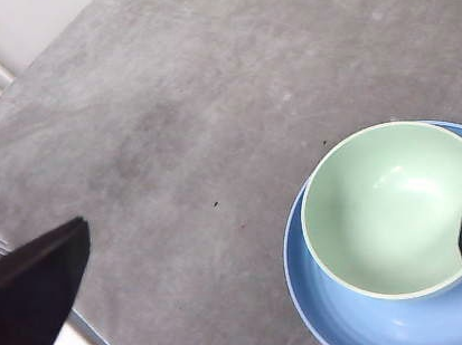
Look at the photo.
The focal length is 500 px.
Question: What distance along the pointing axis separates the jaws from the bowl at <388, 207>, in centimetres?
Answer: 25.2

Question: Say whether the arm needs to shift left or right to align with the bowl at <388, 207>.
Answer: right

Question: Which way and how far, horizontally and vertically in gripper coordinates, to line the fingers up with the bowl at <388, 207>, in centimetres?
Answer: 9.3 right, 15.1 down

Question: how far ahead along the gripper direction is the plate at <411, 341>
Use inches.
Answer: 6.5

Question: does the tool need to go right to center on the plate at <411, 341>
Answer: yes

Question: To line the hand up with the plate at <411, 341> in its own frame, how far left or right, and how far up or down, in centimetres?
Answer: 9.4 right, 20.4 down

